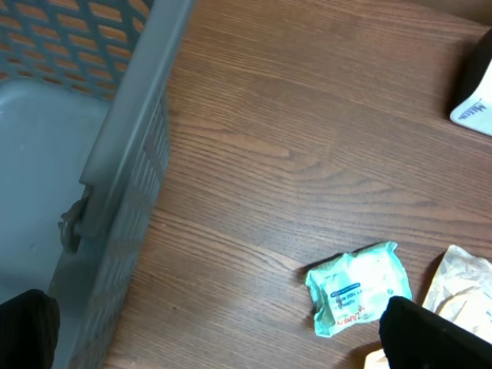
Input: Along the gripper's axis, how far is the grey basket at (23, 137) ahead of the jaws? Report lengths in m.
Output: Roughly 0.312 metres.
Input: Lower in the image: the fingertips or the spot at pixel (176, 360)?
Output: The spot at pixel (176, 360) is lower in the image.
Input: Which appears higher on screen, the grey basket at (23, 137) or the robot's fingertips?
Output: The grey basket at (23, 137) is higher in the picture.
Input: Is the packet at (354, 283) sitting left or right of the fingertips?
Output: Going by the photo, right.
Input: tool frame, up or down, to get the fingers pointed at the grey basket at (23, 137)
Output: Go down.
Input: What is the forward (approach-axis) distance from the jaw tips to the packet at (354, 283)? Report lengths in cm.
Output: Still 21.5 centimetres.
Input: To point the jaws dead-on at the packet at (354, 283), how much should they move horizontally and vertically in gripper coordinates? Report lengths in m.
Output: The gripper should go 0.149 metres to the right and 0.178 metres down.
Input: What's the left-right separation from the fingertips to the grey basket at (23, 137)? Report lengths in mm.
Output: Should be 224 millimetres to the left.
